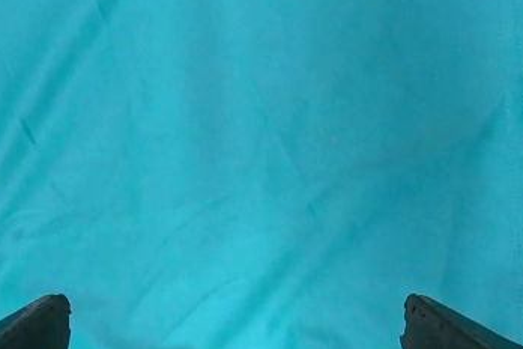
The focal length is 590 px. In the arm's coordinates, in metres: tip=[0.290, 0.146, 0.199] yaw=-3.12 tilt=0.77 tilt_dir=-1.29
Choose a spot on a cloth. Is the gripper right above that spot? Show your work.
Cloth: at (218, 103)
Where the gripper would land: (317, 223)
Error right in the picture ≈ -0.055 m
Error up in the picture ≈ 0.066 m
Picture right, in the arm's axes = (cos(yaw), sin(yaw)) = (cos(-3.12), sin(-3.12)) = (-1.000, -0.022)
Picture up, in the arm's axes = (-sin(yaw), cos(yaw)) = (0.022, -1.000)
Move = error right * picture right + error up * picture up = -0.055 * (-1.000, -0.022) + 0.066 * (0.022, -1.000) = (0.056, -0.065) m
Goal = tip + move = (0.290, 0.146) + (0.056, -0.065) = (0.346, 0.081) m
Distance to move = sqrt(0.056^2 + (-0.065)^2) = 0.086 m
Lined up (within 0.02 m)? 0.086 >= 0.02, so no
